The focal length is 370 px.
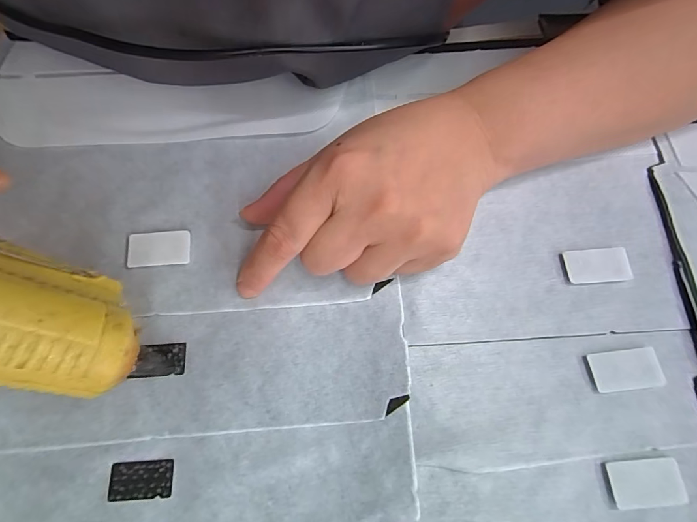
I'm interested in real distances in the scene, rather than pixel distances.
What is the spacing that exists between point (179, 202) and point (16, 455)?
0.474ft

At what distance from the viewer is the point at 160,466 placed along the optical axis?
0.572 feet

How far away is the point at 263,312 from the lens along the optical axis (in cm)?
19.6

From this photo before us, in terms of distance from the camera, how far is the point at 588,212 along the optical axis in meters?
0.210

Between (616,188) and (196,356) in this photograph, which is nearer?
(196,356)

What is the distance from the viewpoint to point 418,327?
0.193m

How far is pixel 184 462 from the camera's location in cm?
17.6

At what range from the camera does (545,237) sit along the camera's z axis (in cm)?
20.8

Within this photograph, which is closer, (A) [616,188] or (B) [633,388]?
(B) [633,388]

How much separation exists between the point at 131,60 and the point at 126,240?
102mm

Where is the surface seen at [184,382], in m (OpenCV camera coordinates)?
(-0.083, 0.061, 0.185)

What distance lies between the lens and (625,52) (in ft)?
0.586

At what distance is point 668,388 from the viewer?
0.592 ft

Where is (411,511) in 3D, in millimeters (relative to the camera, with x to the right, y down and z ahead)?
(28, 112, 164)

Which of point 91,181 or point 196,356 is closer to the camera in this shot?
point 196,356

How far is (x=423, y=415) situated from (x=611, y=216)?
15.4 centimetres

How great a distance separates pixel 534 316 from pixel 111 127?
267 mm

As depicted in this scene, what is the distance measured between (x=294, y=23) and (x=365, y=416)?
0.643 ft

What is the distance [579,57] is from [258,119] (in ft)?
0.572

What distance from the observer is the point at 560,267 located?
0.658ft

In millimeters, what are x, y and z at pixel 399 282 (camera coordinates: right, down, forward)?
(27, 11, 199)
